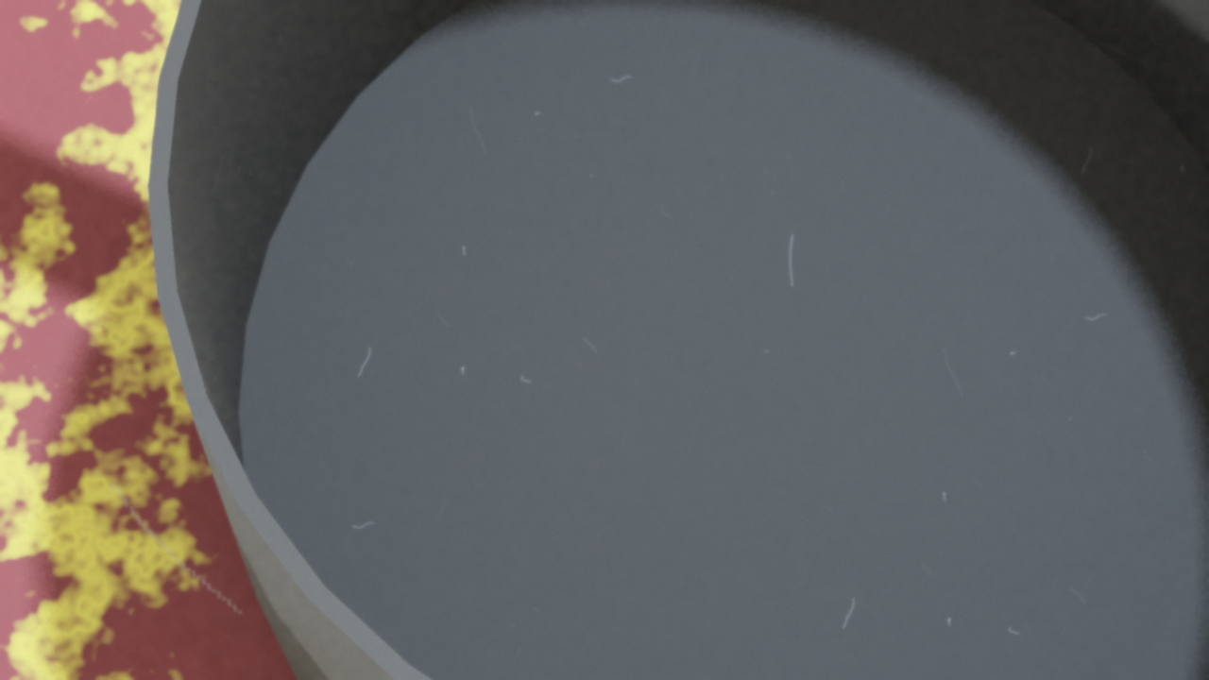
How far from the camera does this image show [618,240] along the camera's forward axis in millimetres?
650

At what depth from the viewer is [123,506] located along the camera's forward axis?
2.085 feet

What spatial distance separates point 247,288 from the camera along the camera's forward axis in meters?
0.636

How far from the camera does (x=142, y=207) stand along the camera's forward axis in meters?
0.654

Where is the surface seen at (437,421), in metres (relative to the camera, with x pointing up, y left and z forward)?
(-0.015, 0.030, 0.638)

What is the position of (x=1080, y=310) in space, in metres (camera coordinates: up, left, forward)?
(0.005, -0.086, 0.648)

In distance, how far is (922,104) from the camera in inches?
26.01

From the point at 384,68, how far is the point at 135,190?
2.00 inches

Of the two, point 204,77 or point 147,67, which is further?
point 147,67

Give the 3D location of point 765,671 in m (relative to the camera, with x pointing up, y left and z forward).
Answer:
(-0.058, -0.028, 0.625)

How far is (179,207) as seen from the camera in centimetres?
54.7

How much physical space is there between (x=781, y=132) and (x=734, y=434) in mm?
59

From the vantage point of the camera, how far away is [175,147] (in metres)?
0.539

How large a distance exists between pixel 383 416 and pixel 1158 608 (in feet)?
0.464

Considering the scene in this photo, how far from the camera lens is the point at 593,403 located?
64.0cm

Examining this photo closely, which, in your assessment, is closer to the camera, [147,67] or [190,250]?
[190,250]

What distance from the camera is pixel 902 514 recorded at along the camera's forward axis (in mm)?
635

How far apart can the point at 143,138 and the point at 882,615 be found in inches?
6.36

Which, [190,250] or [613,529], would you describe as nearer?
[190,250]

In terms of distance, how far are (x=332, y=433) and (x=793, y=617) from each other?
3.47 inches

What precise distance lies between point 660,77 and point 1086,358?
94 mm
